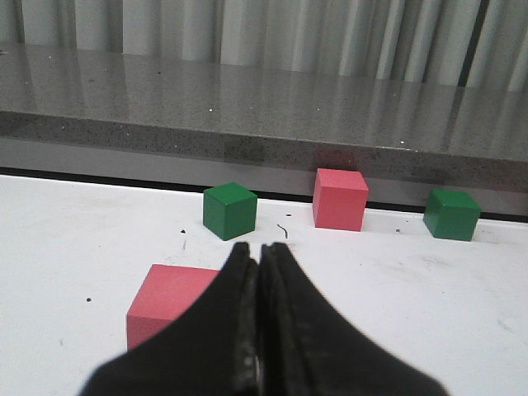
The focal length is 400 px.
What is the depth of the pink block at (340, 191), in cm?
54.9
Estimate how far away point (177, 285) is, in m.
0.309
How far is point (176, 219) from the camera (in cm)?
52.0
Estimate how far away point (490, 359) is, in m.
0.347
